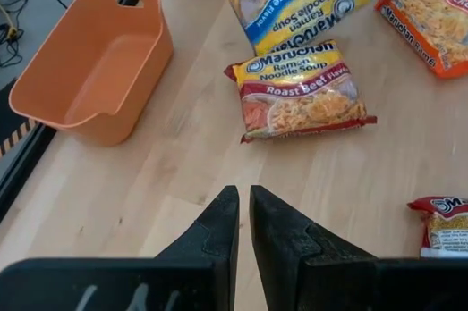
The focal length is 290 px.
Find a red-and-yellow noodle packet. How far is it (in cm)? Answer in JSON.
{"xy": [298, 91], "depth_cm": 29.3}
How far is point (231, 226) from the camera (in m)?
0.073
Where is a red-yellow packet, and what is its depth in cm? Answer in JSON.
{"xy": [445, 20], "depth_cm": 28.9}
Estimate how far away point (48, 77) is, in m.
0.378
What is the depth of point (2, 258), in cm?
34.7
